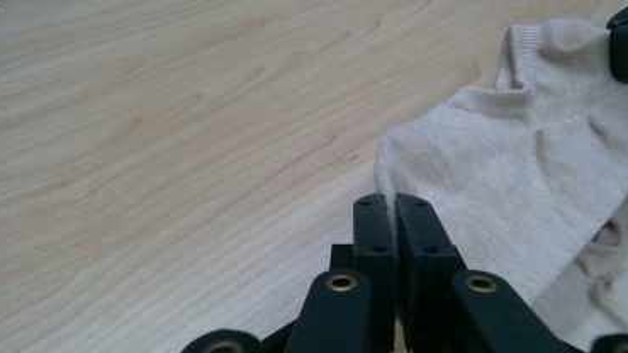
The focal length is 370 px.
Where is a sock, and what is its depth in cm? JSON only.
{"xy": [521, 156], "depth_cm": 15.1}
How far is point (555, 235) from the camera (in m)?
0.127
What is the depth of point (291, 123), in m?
0.241
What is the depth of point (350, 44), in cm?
29.7
